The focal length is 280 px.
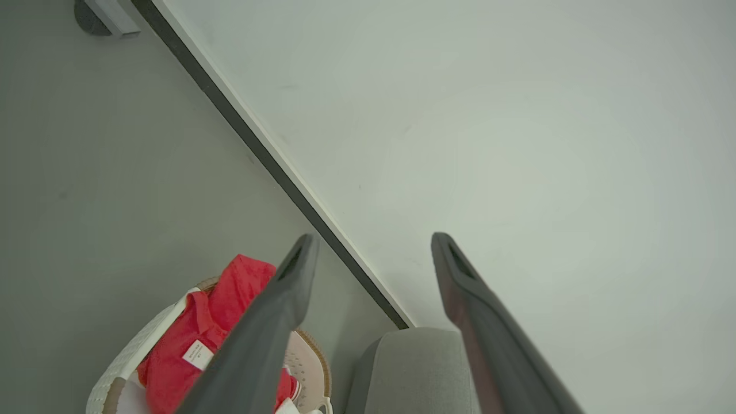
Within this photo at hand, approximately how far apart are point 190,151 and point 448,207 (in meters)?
0.604

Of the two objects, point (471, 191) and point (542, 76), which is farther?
point (471, 191)

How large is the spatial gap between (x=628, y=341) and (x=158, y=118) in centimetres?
142.3

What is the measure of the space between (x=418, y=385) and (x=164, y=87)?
823mm

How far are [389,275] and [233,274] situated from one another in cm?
58.5

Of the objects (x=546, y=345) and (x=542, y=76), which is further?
(x=546, y=345)

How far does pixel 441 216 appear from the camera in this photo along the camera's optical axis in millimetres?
740

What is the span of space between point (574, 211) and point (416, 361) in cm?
51.4

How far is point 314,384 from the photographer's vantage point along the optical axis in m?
0.490

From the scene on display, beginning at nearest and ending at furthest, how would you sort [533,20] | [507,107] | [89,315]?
[89,315] < [533,20] < [507,107]

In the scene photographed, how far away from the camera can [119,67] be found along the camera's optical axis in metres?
0.508

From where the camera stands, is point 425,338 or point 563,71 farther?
point 425,338

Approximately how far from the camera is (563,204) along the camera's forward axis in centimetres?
65.5

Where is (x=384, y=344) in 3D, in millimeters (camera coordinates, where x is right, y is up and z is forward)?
(40, -320, 714)

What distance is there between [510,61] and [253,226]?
63.6 cm

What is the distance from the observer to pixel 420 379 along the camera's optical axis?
1.933ft

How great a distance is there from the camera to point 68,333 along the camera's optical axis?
337 millimetres

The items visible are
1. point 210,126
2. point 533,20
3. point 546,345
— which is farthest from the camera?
point 546,345

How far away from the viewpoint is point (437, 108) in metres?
0.588

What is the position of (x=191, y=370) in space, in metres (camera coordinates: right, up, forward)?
(-0.221, -0.188, 0.342)

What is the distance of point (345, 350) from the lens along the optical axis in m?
0.776

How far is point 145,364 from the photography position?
32.2 cm

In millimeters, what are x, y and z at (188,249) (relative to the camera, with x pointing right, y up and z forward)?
(-333, -56, 512)
